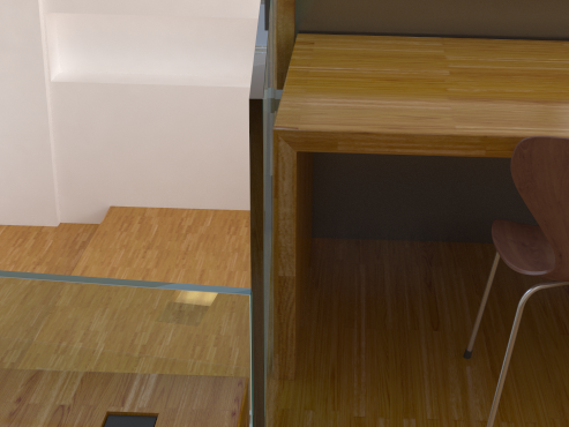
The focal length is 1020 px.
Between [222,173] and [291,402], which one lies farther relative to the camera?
[222,173]

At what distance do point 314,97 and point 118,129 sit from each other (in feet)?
37.9

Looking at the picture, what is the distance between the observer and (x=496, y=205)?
2.91m

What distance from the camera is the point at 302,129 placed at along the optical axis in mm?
2089

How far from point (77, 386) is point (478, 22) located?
4.85 ft

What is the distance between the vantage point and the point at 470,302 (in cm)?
265

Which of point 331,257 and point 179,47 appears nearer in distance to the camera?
point 331,257

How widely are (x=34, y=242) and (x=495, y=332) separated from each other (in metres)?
11.8

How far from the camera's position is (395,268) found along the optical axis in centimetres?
283

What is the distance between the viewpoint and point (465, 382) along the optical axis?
7.64 feet

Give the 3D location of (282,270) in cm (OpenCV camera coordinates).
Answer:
(0, 12, 223)

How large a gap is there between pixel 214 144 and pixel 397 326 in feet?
36.6

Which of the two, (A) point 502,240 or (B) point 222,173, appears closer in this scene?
(A) point 502,240

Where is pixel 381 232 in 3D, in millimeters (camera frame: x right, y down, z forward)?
(282, 55, 2974)

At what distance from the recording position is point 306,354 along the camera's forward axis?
2.44 m

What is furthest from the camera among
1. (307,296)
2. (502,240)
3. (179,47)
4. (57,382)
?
(179,47)

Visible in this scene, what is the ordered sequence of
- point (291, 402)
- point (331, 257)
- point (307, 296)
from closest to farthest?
point (291, 402) → point (307, 296) → point (331, 257)

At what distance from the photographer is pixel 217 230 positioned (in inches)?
527

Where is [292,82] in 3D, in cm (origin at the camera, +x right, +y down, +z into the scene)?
(2, -31, 238)

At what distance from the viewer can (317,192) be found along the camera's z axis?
2.94m

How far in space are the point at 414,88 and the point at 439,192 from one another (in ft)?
2.06

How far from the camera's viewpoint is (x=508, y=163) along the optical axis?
112 inches

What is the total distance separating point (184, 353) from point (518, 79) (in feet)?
3.44
